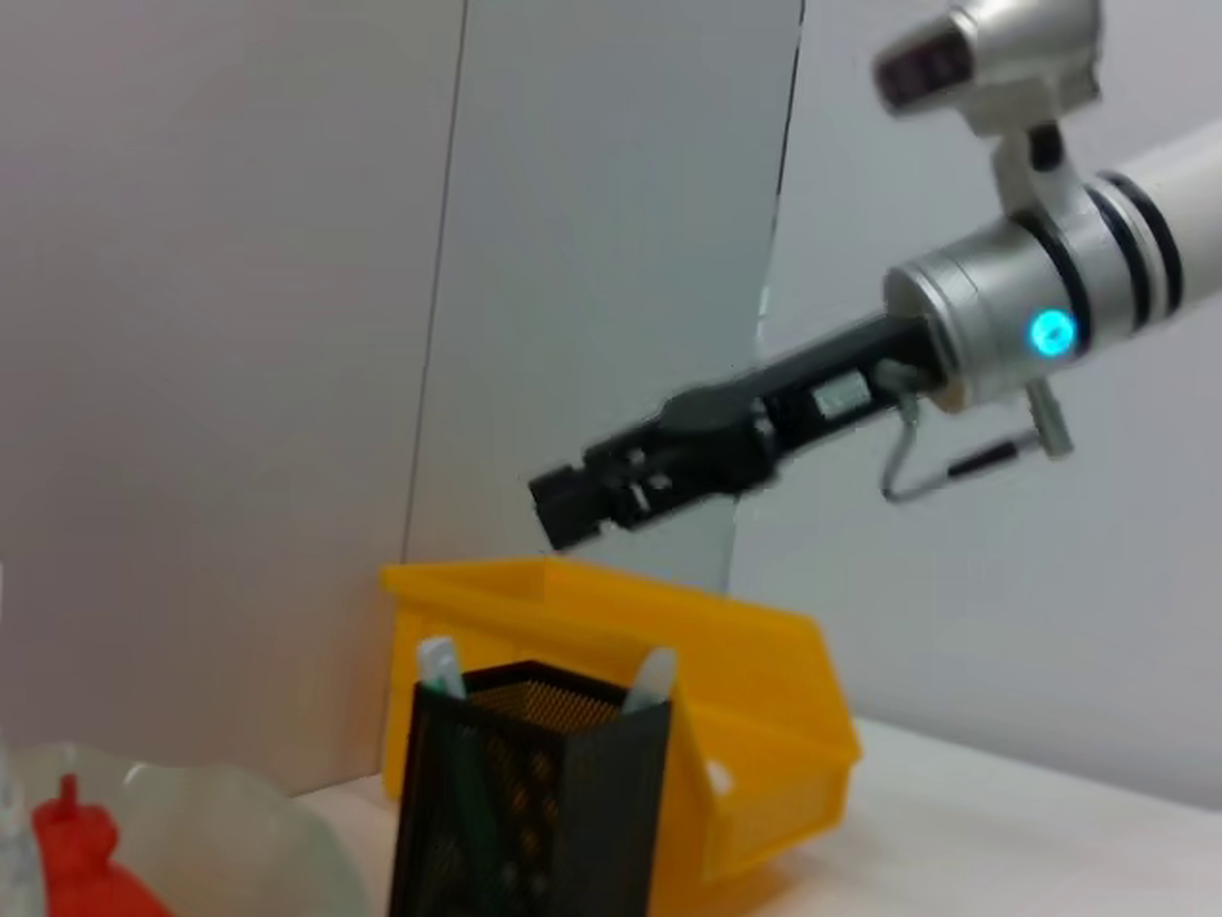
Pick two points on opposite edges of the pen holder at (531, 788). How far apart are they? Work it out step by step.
Real size ≈ 9.5 cm
Edge pixels: (404, 782), (657, 812)
Apparent size = √((657 − 404)² + (812 − 782)²) = 255 px
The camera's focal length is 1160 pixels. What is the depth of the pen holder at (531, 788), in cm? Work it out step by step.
Distance from the camera = focal length × real size / apparent size = 1160 × 9.5 / 255 = 43.2 cm
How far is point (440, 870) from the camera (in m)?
0.418
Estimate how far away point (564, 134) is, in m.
0.703
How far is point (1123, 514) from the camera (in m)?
0.837
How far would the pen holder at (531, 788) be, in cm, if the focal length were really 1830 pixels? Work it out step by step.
Distance from the camera = focal length × real size / apparent size = 1830 × 9.5 / 255 = 68.2 cm
